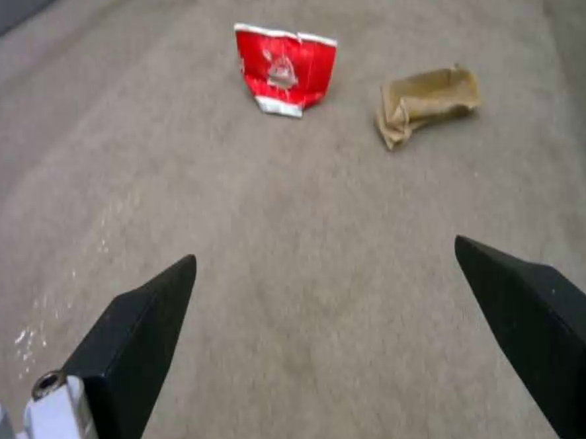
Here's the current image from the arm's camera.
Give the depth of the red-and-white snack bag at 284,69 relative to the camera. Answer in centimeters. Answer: 52.8 centimeters
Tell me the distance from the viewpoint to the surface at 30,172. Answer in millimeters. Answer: 470 millimeters
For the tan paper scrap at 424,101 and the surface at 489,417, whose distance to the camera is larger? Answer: The tan paper scrap at 424,101
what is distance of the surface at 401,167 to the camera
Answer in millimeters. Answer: 473 millimeters
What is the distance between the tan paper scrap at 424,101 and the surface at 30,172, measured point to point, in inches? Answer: 22.8 inches
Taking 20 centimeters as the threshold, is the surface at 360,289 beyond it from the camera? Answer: Yes
